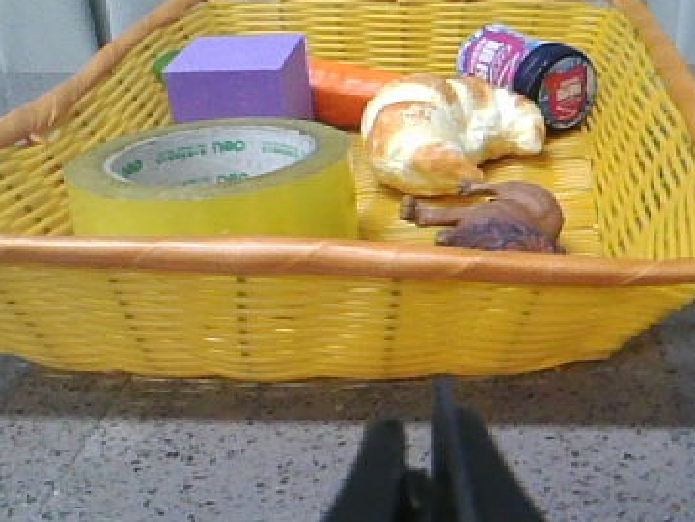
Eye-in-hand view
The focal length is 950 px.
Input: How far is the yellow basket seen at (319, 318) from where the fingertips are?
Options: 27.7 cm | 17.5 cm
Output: 17.5 cm
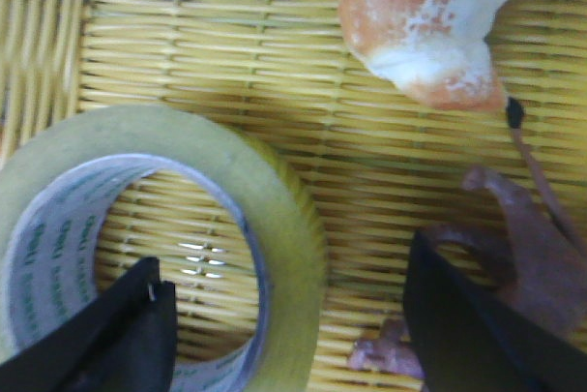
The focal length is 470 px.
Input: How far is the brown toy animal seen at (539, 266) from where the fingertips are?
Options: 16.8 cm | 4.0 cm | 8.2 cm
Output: 8.2 cm
